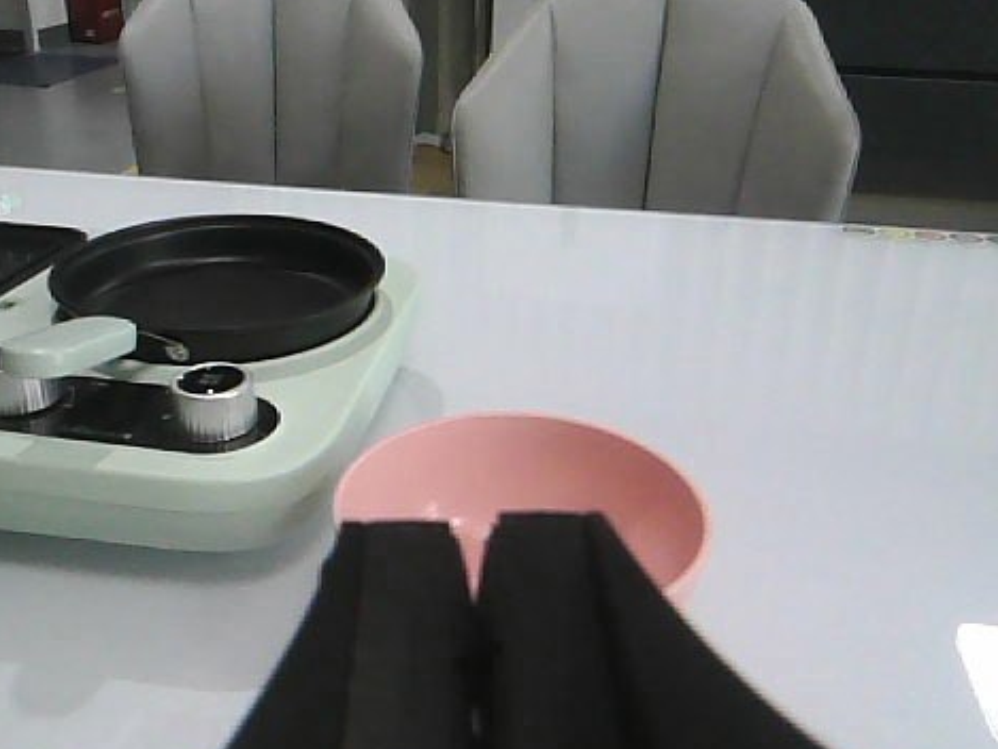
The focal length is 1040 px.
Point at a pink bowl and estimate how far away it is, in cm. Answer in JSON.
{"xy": [462, 471], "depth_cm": 42.3}
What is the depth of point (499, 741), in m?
0.083
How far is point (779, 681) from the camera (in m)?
0.375
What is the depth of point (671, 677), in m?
0.082
